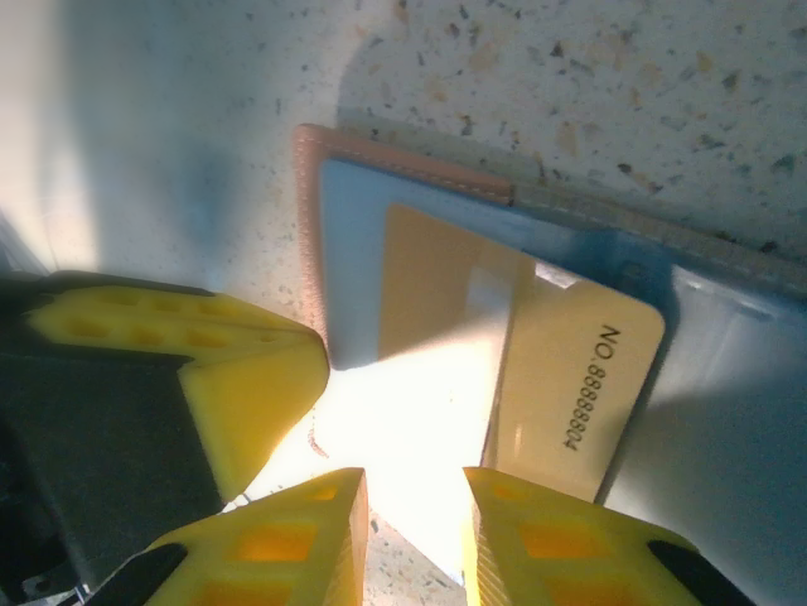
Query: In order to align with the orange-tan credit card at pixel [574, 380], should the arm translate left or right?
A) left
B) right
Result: B
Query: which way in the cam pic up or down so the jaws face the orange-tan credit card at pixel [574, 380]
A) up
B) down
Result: A
